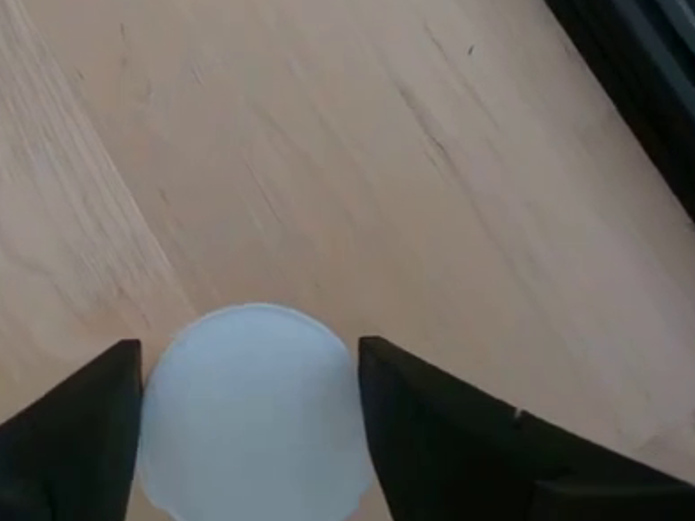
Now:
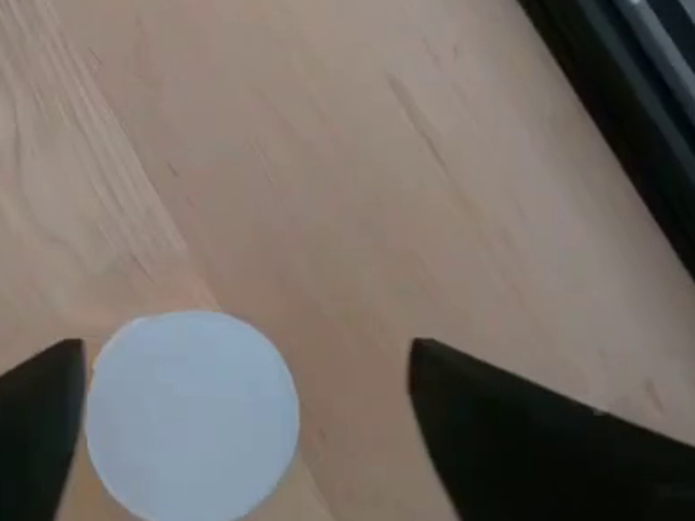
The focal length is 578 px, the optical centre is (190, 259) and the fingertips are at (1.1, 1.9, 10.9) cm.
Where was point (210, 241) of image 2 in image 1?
[203, 267]
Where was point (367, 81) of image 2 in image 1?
[375, 87]
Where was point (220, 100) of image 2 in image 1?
[212, 113]
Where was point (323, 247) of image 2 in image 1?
[328, 270]
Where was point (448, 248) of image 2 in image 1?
[465, 268]
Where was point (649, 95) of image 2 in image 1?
[684, 86]
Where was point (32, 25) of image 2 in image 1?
[7, 35]
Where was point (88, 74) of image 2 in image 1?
[67, 88]
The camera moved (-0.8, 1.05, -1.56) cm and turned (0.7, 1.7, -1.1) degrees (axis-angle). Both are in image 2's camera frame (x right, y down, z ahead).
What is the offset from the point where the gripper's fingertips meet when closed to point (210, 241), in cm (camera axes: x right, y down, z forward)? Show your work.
Same point in image 1: (203, 267)
Lens distortion: small
Without the rotation = (203, 267) rotated by (-0.7, -1.7, 1.1) degrees = (186, 274)
Disparity in y = 274 - 241 = 33 px
Pixels from centre = 274 - 259 = 15 px
Depth = (focal length * move down - pixels from centre * move ahead) / disparity = (578 * 1.05 - 15 * (-1.56)) / 33 = (606.9 - (-23.4)) / 33 = 630.3 / 33 = 19.1 cm
Right of the camera = (x - centre x) * depth / focal length = (210 - 190) * 19.1 / 578 = 0.7 cm
Down from the camera = (y - centre y) * depth / focal length = (241 - 259) * 19.1 / 578 = -0.6 cm
From the fingertips = (right, down, depth) - fingertips = (0.7, -0.6, 19.1) - (1.1, 1.9, 10.9) = (-0.4, -2.5, 8.2) cm
Between the fingers? no
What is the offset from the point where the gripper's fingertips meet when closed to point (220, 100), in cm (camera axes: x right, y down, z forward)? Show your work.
Same point in image 1: (212, 113)
Lens distortion: small
Without the rotation = (212, 113) rotated by (-0.7, -1.7, 1.1) degrees = (198, 121)
Disparity in x = 198 - 220 = -22 px
Pixels from centre = 198 - 190 = 8 px
Depth = (focal length * move right - pixels from centre * move ahead) / disparity = (578 * (-0.8) - 8 * (-1.56)) / (-22) = (-462.4 - (-12.48)) / (-22) = -449.92 / (-22) = 20.5 cm
Right of the camera = (x - centre x) * depth / focal length = (220 - 190) * 20.5 / 578 = 1.1 cm
Down from the camera = (y - centre y) * depth / focal length = (100 - 259) * 20.5 / 578 = -5.6 cm
From the fingertips = (right, down, depth) - fingertips = (1.1, -5.6, 20.5) - (1.1, 1.9, 10.9) = (0.0, -7.5, 9.6) cm
Between the fingers? no
